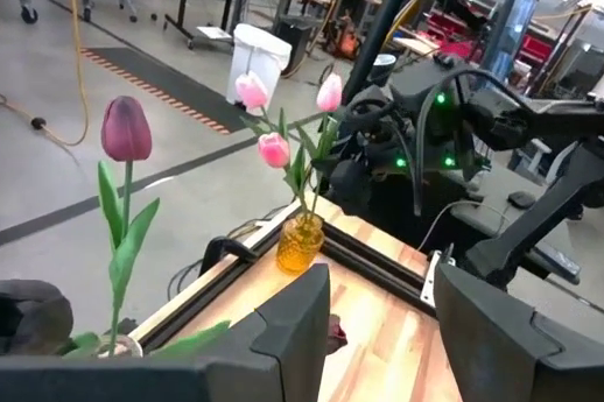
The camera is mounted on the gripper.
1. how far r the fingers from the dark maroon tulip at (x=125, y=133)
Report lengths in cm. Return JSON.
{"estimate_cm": 23.9}
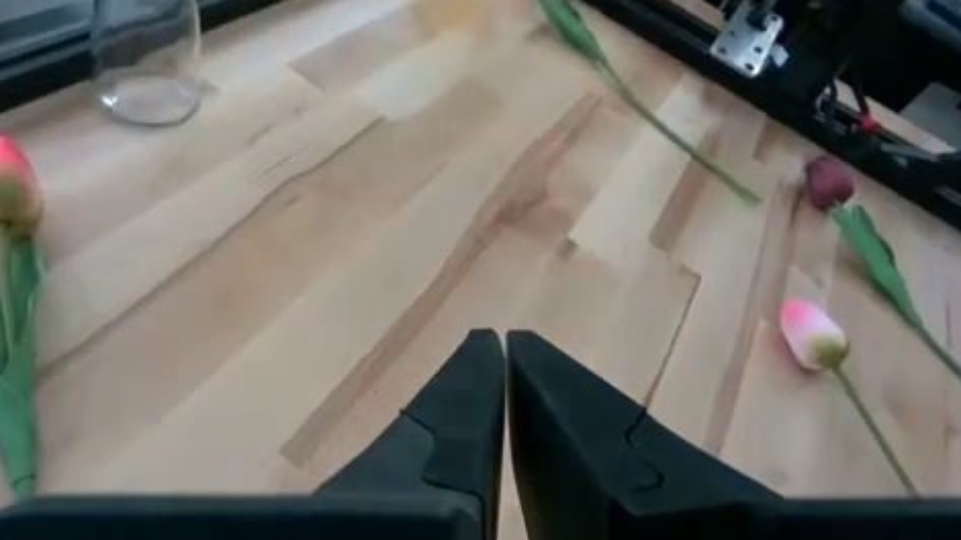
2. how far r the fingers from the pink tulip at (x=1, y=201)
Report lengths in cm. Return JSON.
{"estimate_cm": 26.3}
